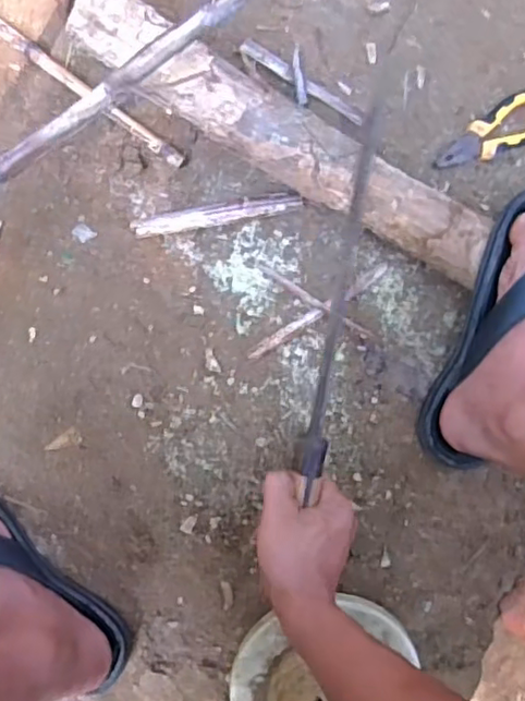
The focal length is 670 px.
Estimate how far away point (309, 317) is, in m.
0.690
